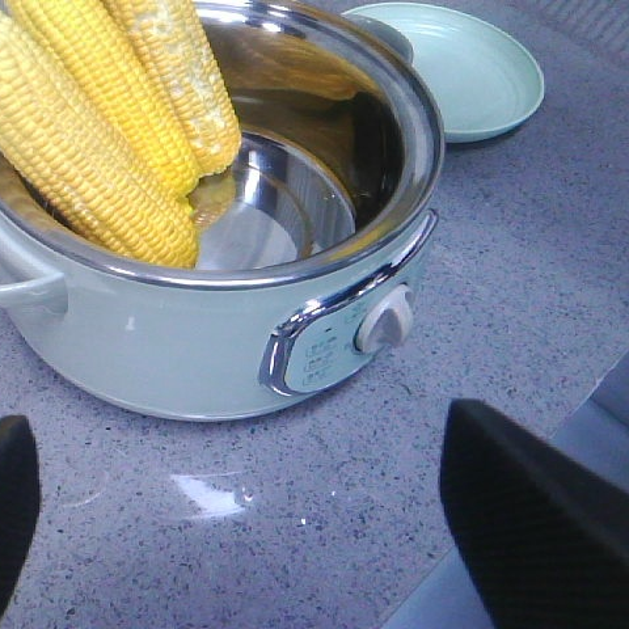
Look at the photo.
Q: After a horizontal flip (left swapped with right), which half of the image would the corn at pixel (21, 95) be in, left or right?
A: Right.
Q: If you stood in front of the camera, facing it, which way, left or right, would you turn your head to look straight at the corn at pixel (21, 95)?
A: Right.
